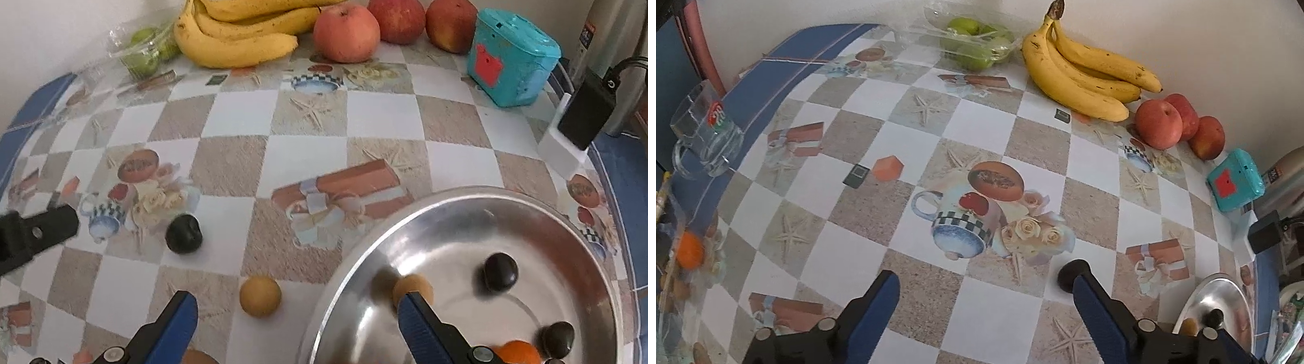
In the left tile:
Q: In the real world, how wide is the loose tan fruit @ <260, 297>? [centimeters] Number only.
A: 2.5
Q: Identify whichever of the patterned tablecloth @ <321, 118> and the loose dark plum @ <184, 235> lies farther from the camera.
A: patterned tablecloth
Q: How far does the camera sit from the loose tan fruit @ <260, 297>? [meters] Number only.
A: 0.164
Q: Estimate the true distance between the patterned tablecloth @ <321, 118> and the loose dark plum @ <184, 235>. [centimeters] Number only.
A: 15.2
